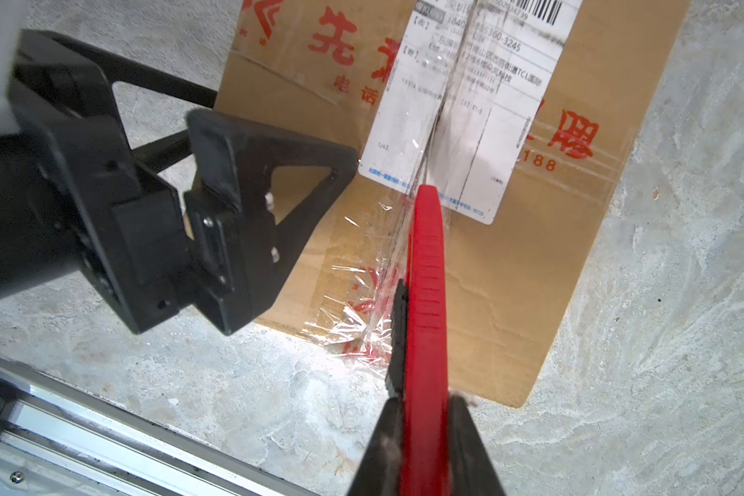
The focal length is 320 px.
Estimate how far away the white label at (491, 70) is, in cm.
16.0
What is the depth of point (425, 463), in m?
0.074
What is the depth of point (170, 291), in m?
0.105
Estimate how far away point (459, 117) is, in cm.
16.1
